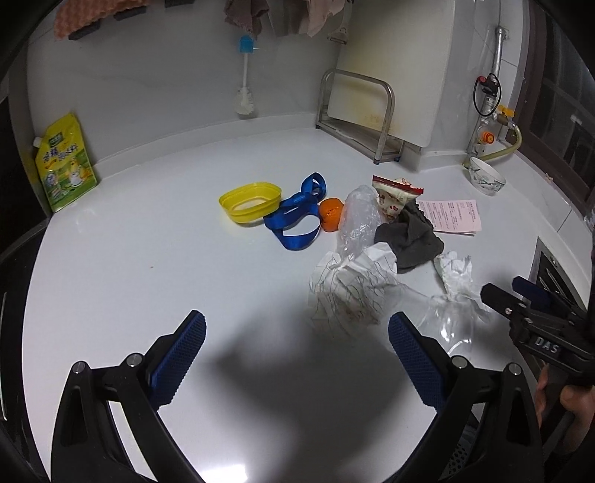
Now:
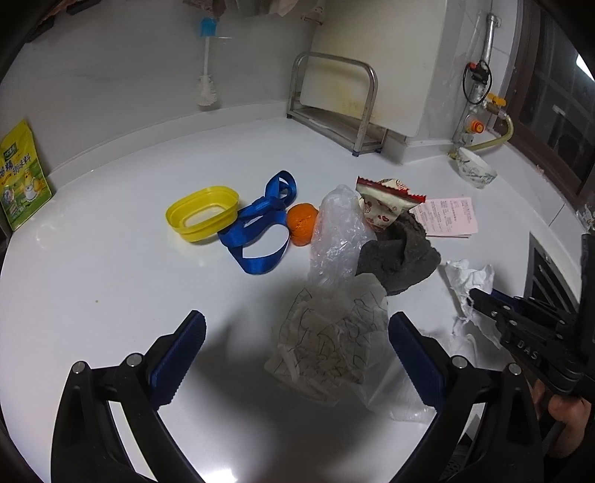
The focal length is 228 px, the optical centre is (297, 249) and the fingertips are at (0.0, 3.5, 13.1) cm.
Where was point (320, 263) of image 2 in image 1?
[345, 241]
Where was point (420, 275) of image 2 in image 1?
[424, 256]
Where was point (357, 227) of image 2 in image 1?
[374, 215]
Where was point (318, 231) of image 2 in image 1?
[343, 218]
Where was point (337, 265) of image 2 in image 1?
[358, 243]
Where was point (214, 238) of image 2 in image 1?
[260, 222]
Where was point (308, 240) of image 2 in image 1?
[336, 226]
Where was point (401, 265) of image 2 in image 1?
[406, 242]
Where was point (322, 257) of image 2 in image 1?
[347, 237]
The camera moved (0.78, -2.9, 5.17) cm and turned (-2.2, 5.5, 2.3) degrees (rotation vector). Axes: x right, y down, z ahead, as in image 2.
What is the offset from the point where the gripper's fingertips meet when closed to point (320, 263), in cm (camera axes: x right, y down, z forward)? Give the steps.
In image 1: (345, 241)
Lens distortion: small
Corrected for the turn = (345, 241) rotated by (2.2, -5.5, -2.3) degrees = (322, 231)
Disparity in y = 231 - 263 = -32 px
Pixels from centre = 231 - 249 = -18 px
Depth = (focal length * move down - pixels from centre * move ahead) / disparity = (228 * (-2.9) - (-18) * 5.17) / (-32) = (-661.2 - (-93.06)) / (-32) = -568.14 / (-32) = 17.8 cm
Right of the camera = (x - centre x) * depth / focal length = (320 - 297) * 17.8 / 228 = 1.8 cm
Down from the camera = (y - centre y) * depth / focal length = (263 - 249) * 17.8 / 228 = 1.1 cm
Offset = (right, down, depth) - fingertips = (1.8, 1.1, 17.8) - (0.0, 3.5, 13.1) = (1.8, -2.4, 4.7) cm
Between the fingers? no
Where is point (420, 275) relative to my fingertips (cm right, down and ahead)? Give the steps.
In image 1: (424, 256)
Lens distortion: too large to triangulate
Estimated depth: about 17.8 cm
Right of the camera: about 10.7 cm
Down from the camera: about 2.3 cm
Offset = (right, down, depth) - fingertips = (10.7, 2.3, 17.8) - (0.0, 3.5, 13.1) = (10.7, -1.2, 4.7) cm
Between the fingers? no
